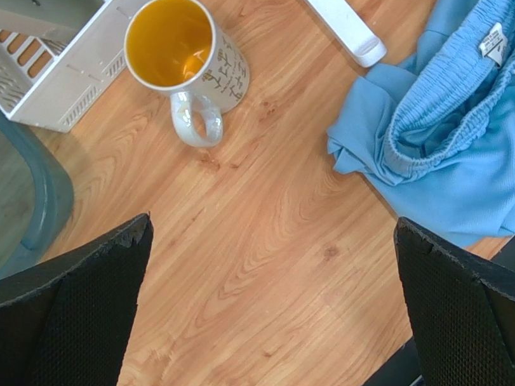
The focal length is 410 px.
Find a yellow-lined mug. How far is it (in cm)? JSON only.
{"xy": [185, 60], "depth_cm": 44.9}
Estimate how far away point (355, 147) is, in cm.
39.5
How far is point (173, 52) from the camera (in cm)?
42.7
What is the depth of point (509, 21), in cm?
37.5
